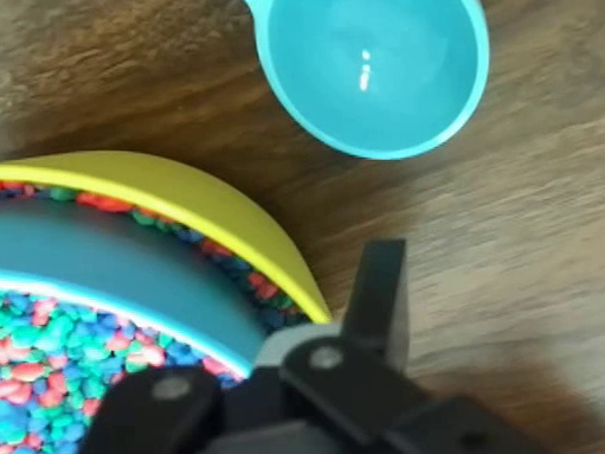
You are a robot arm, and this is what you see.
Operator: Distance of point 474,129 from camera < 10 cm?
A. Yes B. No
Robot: B
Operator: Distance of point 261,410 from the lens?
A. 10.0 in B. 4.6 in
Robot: B
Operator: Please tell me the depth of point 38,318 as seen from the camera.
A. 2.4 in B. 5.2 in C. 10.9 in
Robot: C
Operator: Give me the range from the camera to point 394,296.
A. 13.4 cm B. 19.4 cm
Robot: A
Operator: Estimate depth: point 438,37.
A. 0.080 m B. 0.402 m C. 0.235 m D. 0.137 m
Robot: C
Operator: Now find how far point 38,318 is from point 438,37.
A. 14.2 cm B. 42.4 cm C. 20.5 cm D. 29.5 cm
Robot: A
